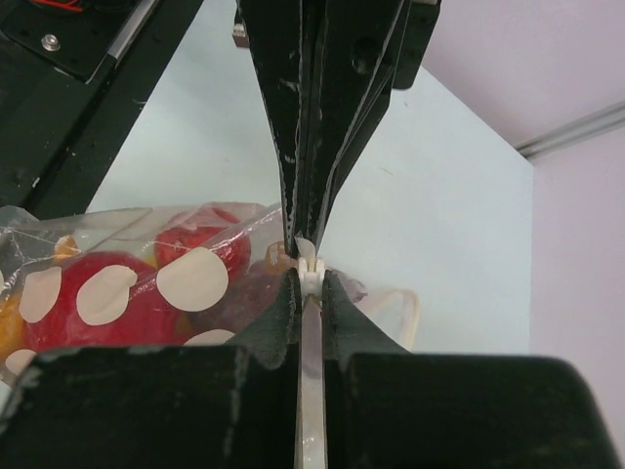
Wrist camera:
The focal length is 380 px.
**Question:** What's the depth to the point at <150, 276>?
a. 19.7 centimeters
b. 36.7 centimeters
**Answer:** a. 19.7 centimeters

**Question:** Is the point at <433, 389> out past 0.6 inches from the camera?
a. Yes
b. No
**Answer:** a. Yes

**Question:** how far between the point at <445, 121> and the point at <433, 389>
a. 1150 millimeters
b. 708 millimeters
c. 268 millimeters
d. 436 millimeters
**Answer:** b. 708 millimeters

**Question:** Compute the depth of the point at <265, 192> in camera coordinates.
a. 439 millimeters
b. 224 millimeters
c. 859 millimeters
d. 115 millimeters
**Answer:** a. 439 millimeters

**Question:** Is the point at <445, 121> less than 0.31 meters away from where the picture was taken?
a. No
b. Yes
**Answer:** a. No

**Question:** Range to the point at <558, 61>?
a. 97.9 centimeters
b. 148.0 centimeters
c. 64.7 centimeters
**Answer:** c. 64.7 centimeters

